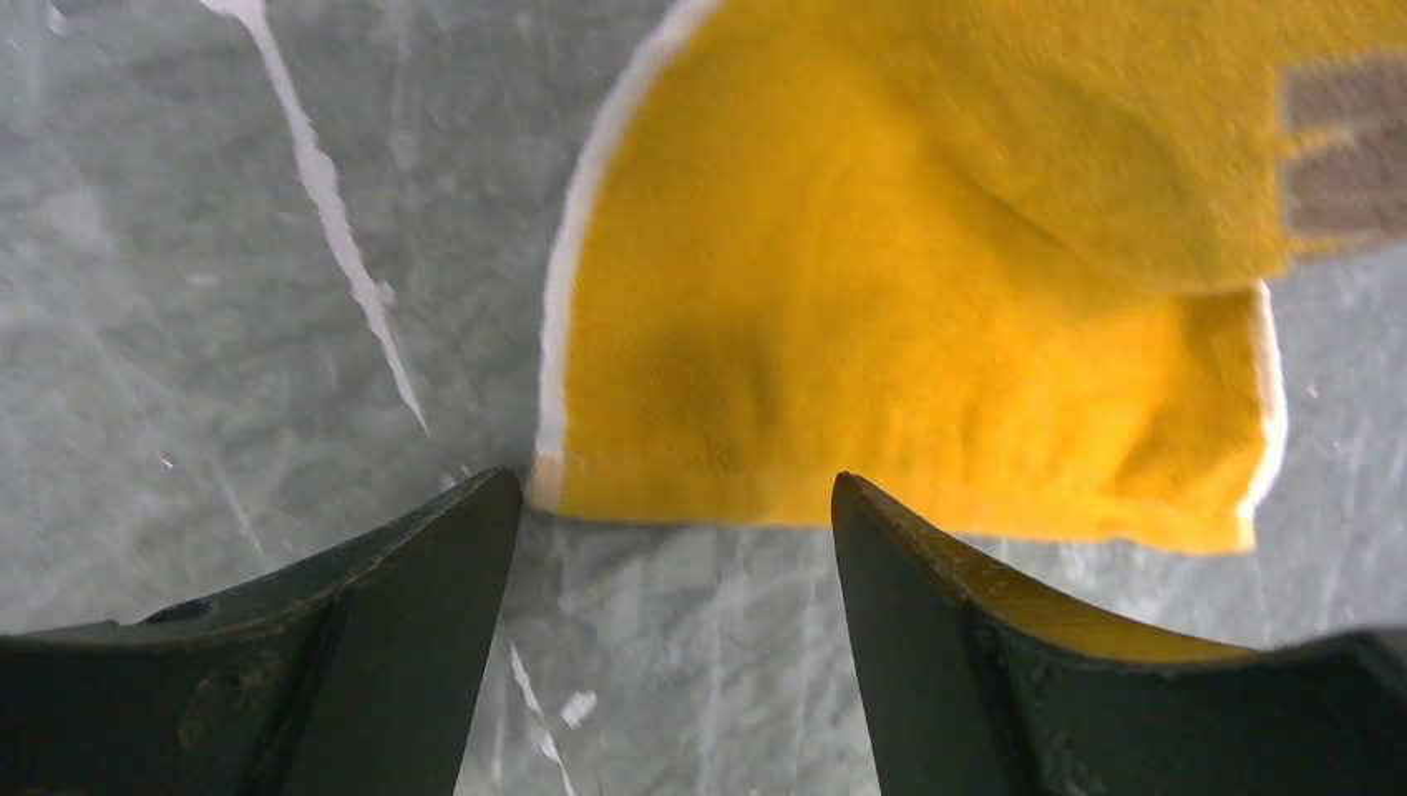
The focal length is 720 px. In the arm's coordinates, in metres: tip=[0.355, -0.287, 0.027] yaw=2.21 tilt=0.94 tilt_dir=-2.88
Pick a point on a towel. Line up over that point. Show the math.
Towel: at (939, 214)
Going straight down, the gripper lands at: (638, 474)
Offset right in the image ≈ 0.085 m
Offset up in the image ≈ 0.068 m
Image right, in the arm's axes = (cos(yaw), sin(yaw)) = (cos(2.21), sin(2.21)) = (-0.597, 0.803)
Image up, in the arm's axes = (-sin(yaw), cos(yaw)) = (-0.803, -0.597)
Move = offset right × image right + offset up × image up = 0.085 × (-0.597, 0.803) + 0.068 × (-0.803, -0.597) = (-0.105, 0.028) m
Target = tip + move = (0.355, -0.287) + (-0.105, 0.028) = (0.250, -0.259) m
Length of the move = √((-0.105)² + 0.028²) = 0.109 m
Lined up already (within 0.02 m)? 0.109 ≥ 0.02, so no
